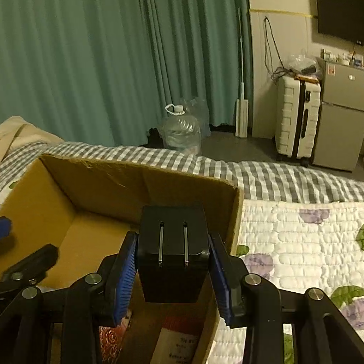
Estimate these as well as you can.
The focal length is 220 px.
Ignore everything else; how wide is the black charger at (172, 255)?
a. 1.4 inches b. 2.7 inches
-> a
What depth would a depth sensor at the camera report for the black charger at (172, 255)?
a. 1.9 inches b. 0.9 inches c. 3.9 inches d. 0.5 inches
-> c
